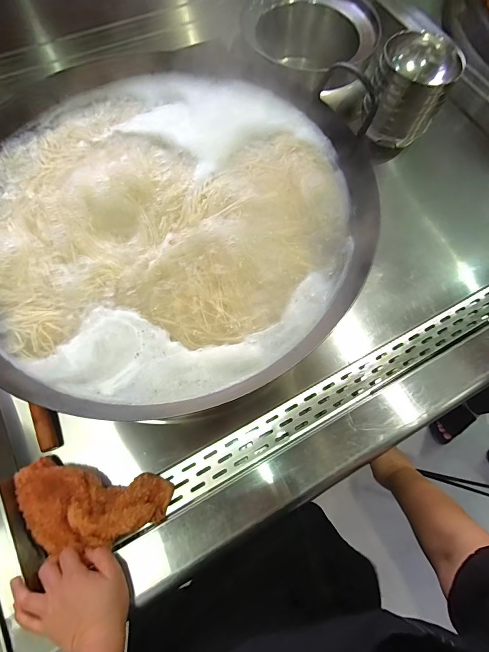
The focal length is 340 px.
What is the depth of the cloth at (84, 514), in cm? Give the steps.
Edges: (14, 493), (165, 517)
Actual span: about 20.9 cm
Span in pixels = sqrt((165 - 14)^2 + (517 - 493)^2) = 153 px
Depth = focal length * actual span / span in pixels = 340 * 20.9 / 153 = 46.4 cm
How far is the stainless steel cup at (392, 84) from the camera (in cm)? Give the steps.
Edges: (450, 40), (358, 134)
Actual span: about 26.3 cm
Span in pixels = sqrt((450 - 358)^2 + (134 - 40)^2) = 132 px
Depth = focal length * actual span / span in pixels = 340 * 26.3 / 132 = 67.7 cm
